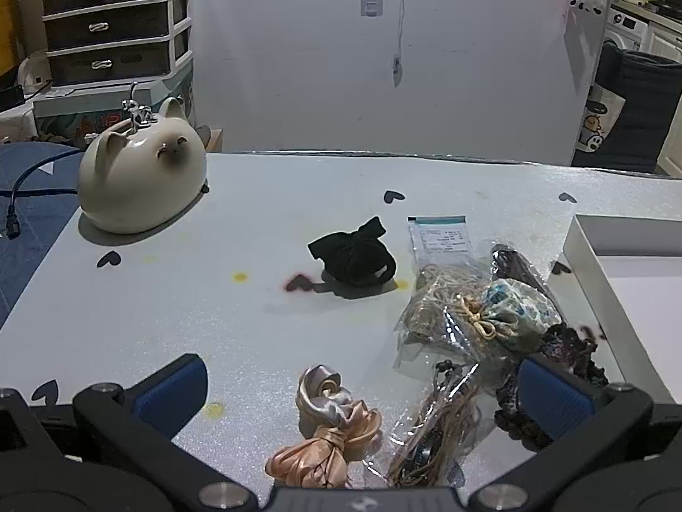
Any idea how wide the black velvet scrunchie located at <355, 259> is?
62 mm wide.
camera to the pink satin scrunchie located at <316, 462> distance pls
I'd estimate 281 mm.
